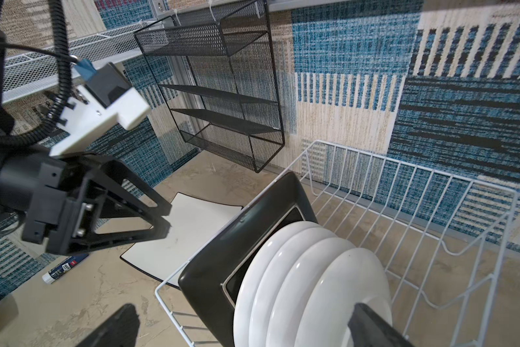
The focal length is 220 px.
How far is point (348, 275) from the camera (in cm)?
22.4
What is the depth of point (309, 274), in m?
0.22
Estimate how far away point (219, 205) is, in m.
0.58
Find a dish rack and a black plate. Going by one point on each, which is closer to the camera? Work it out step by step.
Dish rack: pixel (432, 219), depth ≈ 46.2 cm
Black plate: pixel (210, 281), depth ≈ 23.2 cm
Comparison: 23.2 < 46.2
Answer: black plate
